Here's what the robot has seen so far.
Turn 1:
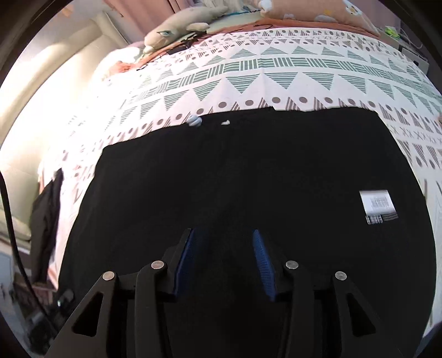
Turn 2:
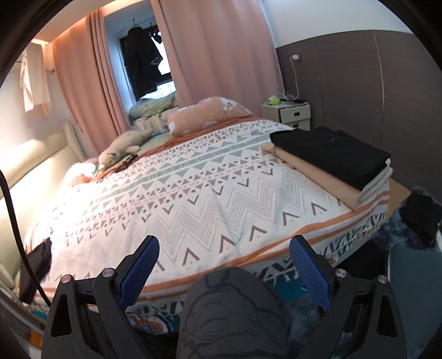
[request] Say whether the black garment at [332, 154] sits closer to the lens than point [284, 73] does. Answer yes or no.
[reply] yes
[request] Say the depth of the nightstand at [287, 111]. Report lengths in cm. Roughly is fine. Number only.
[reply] 147
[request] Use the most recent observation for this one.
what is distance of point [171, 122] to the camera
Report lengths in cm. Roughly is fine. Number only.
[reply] 120
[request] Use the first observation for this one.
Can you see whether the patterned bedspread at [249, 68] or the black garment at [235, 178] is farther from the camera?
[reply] patterned bedspread
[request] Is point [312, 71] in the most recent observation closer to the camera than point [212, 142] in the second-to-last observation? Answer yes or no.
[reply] no
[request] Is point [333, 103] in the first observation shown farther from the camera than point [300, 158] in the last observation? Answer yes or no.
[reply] no
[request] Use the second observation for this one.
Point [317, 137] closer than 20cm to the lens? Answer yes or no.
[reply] no
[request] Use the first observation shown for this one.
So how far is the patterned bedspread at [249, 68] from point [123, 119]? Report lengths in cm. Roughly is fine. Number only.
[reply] 38
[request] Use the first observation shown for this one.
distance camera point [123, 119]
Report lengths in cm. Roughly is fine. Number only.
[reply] 41
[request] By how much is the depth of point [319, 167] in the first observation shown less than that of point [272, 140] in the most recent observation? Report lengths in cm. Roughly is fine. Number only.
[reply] 37
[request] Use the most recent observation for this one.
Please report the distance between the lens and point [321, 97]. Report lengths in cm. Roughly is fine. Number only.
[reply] 131
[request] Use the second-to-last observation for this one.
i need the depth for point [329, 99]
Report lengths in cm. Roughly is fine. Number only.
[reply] 23
